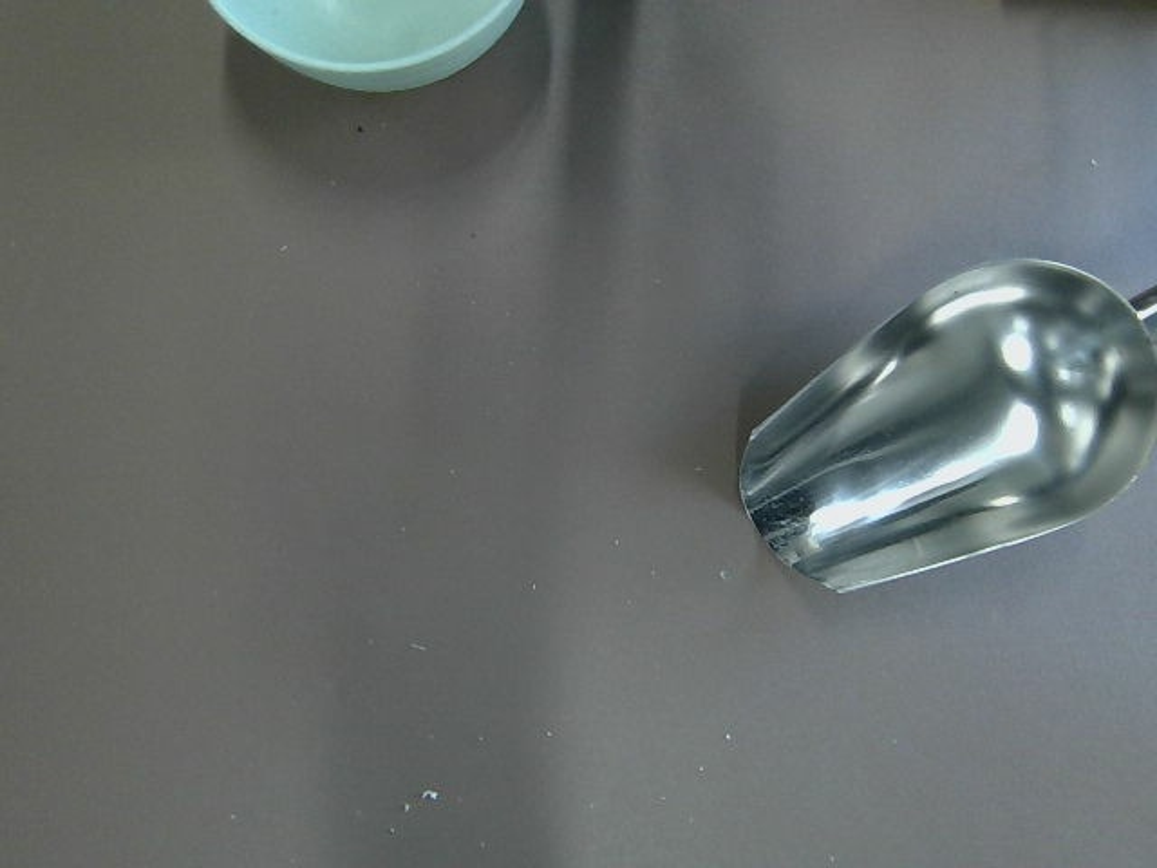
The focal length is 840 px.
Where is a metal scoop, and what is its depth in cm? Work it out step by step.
Pixel: (989, 416)
Opposite edges: (918, 301), (999, 544)
Span in the image = sqrt((999 - 918)^2 + (544 - 301)^2) = 256 px
Physical span ≈ 9.4 cm
Distance from the camera = focal length * physical span / span in the image = 840 * 9.4 / 256 = 30.8 cm
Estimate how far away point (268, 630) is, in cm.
33.3
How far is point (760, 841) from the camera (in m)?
0.32
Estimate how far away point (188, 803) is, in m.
0.33
